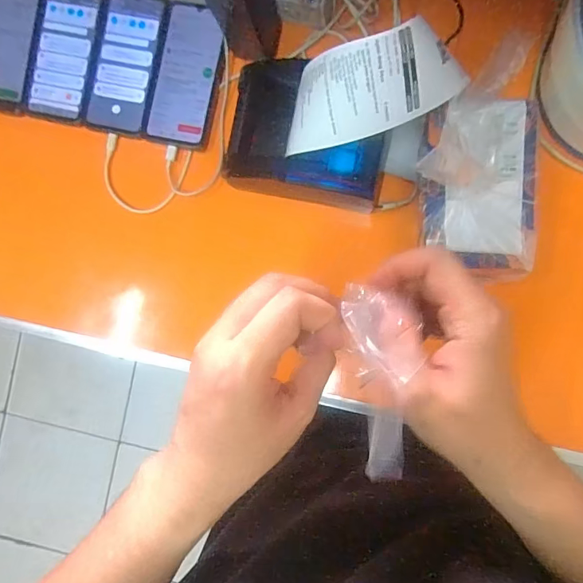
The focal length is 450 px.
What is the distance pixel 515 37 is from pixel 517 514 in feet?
1.566

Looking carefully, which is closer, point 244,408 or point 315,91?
point 244,408

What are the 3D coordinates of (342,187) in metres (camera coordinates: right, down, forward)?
(0.056, -0.110, 0.476)

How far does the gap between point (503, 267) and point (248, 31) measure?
372mm

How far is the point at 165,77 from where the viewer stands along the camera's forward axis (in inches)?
21.30

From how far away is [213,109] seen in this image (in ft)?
1.755

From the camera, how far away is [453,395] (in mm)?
225

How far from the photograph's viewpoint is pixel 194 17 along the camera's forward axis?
20.89 inches

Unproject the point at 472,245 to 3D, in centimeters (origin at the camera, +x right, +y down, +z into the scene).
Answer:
(18.1, -4.5, 43.3)

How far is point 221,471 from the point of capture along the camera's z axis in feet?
0.753

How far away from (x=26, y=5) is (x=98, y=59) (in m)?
0.096

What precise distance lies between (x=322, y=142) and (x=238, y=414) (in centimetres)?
28.9

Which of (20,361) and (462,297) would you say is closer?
(462,297)

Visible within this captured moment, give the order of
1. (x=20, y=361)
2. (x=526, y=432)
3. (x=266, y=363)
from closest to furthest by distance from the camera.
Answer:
(x=266, y=363), (x=526, y=432), (x=20, y=361)

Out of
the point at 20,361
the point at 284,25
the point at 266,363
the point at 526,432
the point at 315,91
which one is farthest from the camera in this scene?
the point at 20,361

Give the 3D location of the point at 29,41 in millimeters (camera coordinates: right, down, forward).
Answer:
(-300, -289, 561)

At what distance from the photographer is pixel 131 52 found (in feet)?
1.790

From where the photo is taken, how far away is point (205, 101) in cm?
53.4

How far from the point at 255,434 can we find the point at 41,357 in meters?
1.456

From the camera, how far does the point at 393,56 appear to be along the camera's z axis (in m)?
0.374

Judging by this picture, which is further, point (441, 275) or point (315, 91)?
point (315, 91)

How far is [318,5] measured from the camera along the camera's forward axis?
0.488 meters

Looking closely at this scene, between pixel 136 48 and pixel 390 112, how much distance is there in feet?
1.061
